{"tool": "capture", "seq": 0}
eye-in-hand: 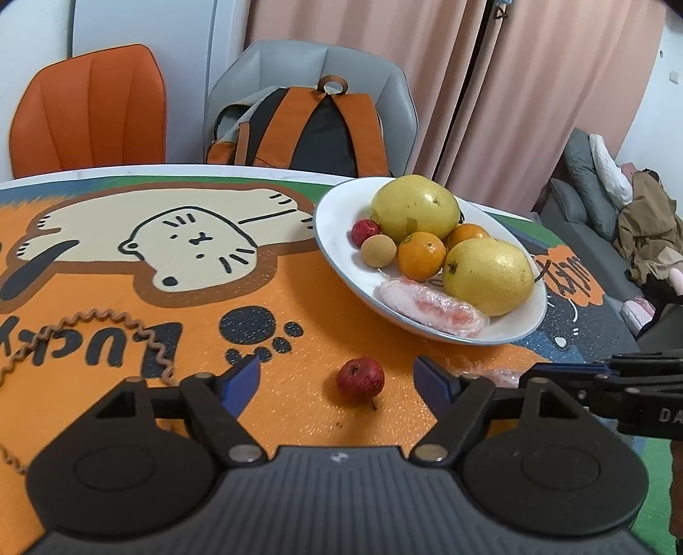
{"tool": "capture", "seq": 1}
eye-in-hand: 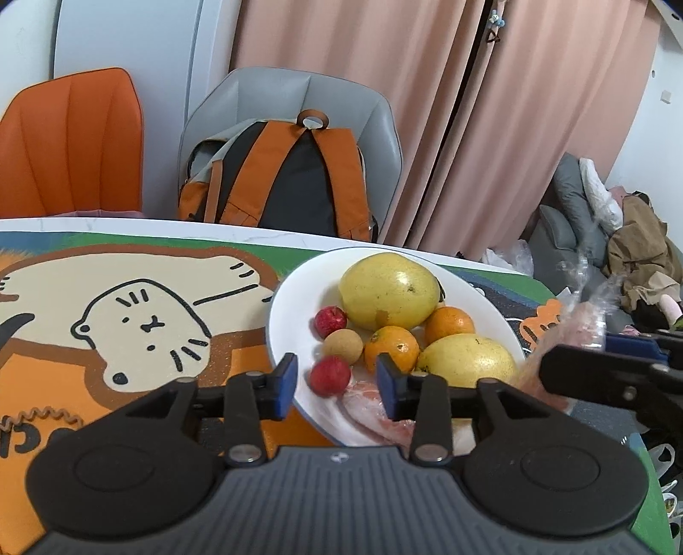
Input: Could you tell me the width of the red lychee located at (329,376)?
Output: 2.4 cm
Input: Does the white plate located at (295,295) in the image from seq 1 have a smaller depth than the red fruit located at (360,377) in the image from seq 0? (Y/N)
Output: N
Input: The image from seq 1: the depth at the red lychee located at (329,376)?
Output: 18.2 cm
